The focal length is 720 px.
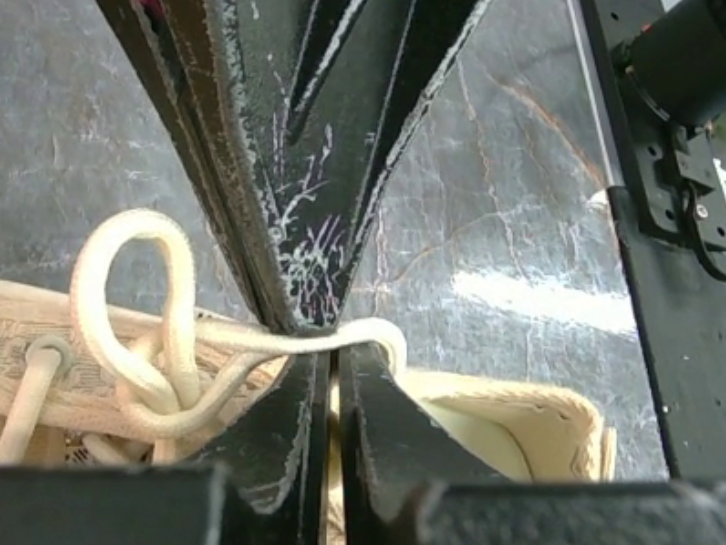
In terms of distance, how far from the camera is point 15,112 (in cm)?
22.6

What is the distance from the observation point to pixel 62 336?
152 mm

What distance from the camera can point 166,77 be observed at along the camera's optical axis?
103 millimetres

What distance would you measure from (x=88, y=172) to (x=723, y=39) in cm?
30.9

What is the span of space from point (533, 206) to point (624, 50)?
0.460ft

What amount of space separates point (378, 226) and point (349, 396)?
0.588 feet

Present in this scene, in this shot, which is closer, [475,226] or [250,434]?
[250,434]

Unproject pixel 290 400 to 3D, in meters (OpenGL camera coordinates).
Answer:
(-0.010, -0.018, -0.103)

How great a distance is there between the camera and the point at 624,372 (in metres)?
0.318

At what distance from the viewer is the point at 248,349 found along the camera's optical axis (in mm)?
122

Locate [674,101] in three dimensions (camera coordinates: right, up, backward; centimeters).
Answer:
(16.8, 9.3, -38.7)

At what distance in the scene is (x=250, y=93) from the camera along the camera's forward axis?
100 mm

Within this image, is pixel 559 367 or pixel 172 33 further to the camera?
pixel 559 367

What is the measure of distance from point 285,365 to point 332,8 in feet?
0.190

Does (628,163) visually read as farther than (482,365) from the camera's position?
Yes

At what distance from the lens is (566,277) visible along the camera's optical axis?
325 millimetres

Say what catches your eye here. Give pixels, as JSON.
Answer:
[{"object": "white lace", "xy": [143, 294]}]

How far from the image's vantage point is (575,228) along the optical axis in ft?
1.124
